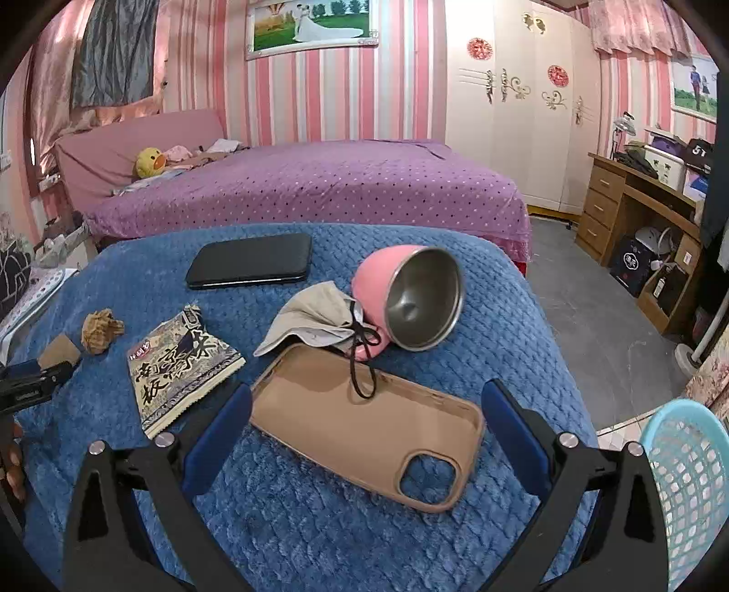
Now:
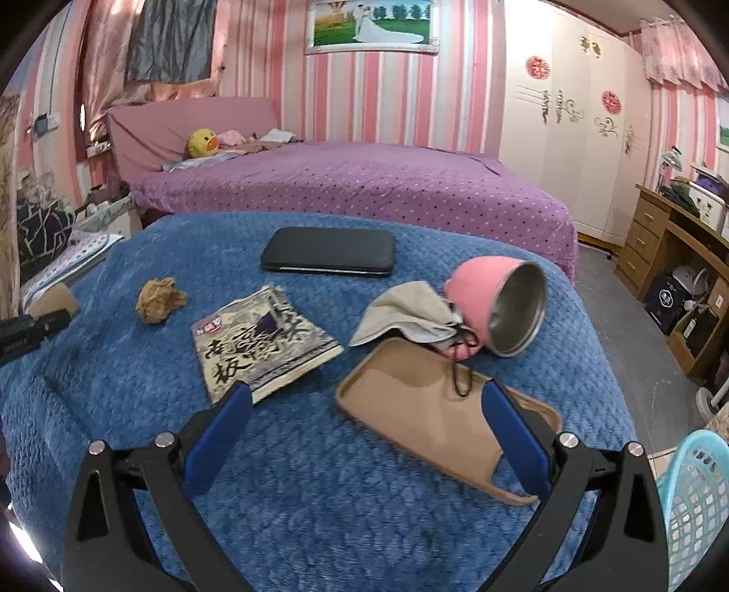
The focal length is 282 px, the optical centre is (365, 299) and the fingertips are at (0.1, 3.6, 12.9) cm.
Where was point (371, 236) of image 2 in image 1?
[287, 241]
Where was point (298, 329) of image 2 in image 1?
[206, 346]
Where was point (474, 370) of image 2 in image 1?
[378, 369]
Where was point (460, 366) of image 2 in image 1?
[362, 366]
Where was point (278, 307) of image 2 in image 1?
[188, 326]
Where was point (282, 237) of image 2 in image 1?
[204, 255]
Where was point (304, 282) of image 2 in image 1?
[224, 296]
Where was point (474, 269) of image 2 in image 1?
[374, 262]
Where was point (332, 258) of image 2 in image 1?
[250, 269]
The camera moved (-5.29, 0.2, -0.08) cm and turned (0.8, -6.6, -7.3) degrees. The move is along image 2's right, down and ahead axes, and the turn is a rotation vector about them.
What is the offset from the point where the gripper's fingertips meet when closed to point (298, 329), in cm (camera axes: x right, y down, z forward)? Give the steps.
In image 1: (206, 346)
Lens distortion: too large to triangulate
Estimated depth ≈ 19.7 cm
Right of the camera ≈ -4.8 cm
Down from the camera ≈ 2.2 cm
Offset = (right, down, depth) − fingertips = (-4.8, 2.2, 19.7) − (0.1, 3.6, 12.9) = (-4.9, -1.4, 6.8) cm
Between the fingers? no
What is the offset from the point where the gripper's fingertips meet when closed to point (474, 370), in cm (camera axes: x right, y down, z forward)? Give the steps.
In image 1: (378, 369)
Lens distortion: too large to triangulate
Estimated depth ≈ 18.6 cm
Right of the camera ≈ 7.8 cm
Down from the camera ≈ 5.1 cm
Offset = (right, down, depth) − fingertips = (7.8, 5.1, 18.6) − (0.1, 3.6, 12.9) = (7.7, 1.5, 5.7) cm
Between the fingers? no
